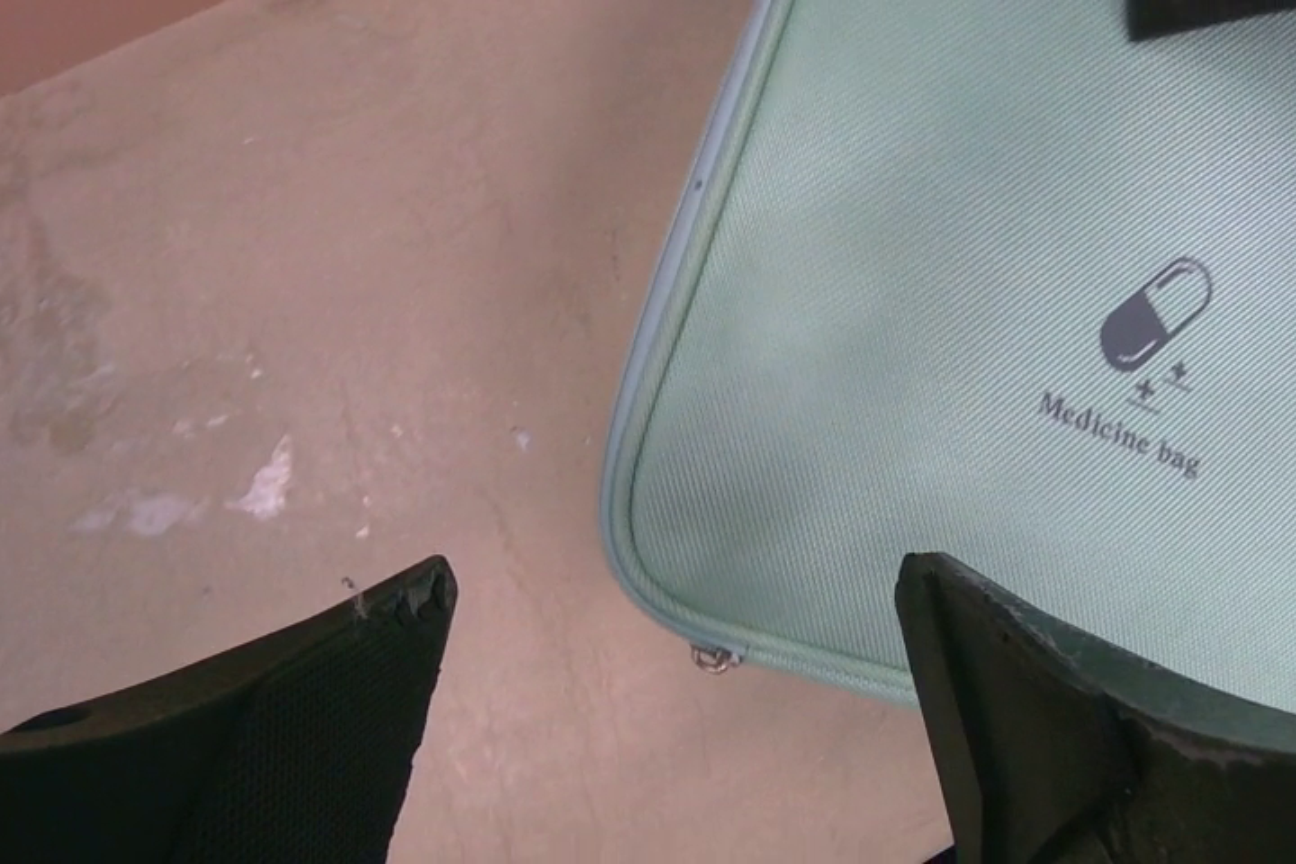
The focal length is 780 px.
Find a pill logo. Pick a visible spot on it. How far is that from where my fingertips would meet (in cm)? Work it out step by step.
Where the fingertips would meet: at (691, 570), depth ≈ 14.8 cm
Pill logo: at (1151, 315), depth ≈ 20.7 cm
Ahead = object depth − fingertip depth = 20.7 − 14.8 = 5.9 cm
Right of the fingertips ≈ 12.1 cm
Down from the fingertips ≈ -5.8 cm
Straight-line distance = √(ahead² + right² + down²) = √(5.9² + 12.1² + (-5.8)²) = 14.7 cm
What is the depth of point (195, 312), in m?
0.256
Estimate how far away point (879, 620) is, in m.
0.200
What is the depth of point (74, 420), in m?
0.252
